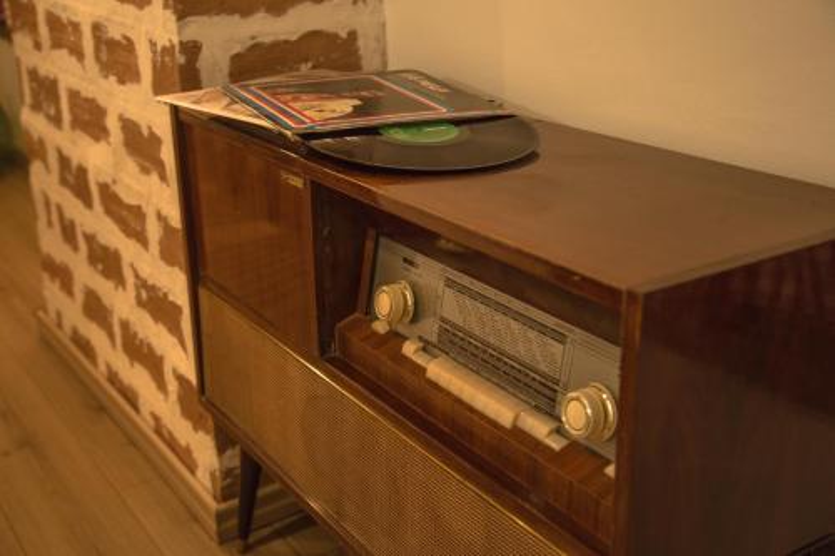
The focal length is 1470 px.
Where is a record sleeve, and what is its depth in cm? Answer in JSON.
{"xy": [361, 101], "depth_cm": 193.1}
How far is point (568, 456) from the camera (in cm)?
158.0
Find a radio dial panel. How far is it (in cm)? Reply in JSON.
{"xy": [500, 343], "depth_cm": 168.6}
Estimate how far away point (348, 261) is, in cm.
188.9
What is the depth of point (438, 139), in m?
1.817
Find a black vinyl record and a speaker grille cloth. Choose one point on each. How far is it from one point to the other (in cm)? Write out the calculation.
Black vinyl record: pixel (435, 146), depth ≈ 179.3 cm
Speaker grille cloth: pixel (348, 453), depth ≈ 186.9 cm
Gap in the image plane ≈ 40.0 cm
Depth gap = 186.9 - 179.3 = 7.6 cm
Straight-line distance = √(gap in the image plane² + depth gap²) = √(40.0² + 7.6²) = 40.7 cm
